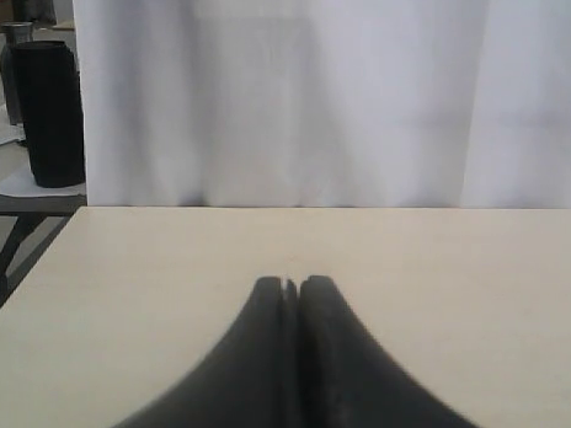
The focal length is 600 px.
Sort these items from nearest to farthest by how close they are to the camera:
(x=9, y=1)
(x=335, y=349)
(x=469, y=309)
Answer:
(x=335, y=349) → (x=469, y=309) → (x=9, y=1)

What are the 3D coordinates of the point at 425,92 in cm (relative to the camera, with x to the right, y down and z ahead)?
(15.0, -13.0, 64.3)

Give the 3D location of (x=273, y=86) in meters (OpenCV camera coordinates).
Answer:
(-0.012, -0.135, 0.637)

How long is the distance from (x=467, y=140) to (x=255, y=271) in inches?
11.15

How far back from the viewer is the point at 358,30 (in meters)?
0.611

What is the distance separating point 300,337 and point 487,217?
0.630 m

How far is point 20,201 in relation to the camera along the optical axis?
29.36 inches

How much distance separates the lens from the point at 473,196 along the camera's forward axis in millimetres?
703

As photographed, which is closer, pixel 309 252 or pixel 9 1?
pixel 309 252

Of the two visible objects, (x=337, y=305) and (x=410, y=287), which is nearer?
(x=337, y=305)

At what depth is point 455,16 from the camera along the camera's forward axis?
1.991ft

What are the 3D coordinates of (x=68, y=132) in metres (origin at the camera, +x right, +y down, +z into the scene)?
(-0.264, -0.100, 0.746)

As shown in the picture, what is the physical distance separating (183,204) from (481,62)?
364mm

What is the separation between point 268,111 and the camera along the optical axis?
0.650 m

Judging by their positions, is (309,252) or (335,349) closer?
(335,349)

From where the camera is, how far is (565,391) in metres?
0.437

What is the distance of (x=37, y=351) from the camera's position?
1.568ft

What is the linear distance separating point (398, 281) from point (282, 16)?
0.286 metres

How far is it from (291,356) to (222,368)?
0.018m

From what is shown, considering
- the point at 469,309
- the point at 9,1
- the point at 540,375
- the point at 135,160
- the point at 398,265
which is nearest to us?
the point at 540,375

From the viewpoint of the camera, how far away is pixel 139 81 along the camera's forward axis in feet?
2.077

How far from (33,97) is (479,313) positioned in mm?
550

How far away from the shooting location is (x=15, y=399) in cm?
43.3
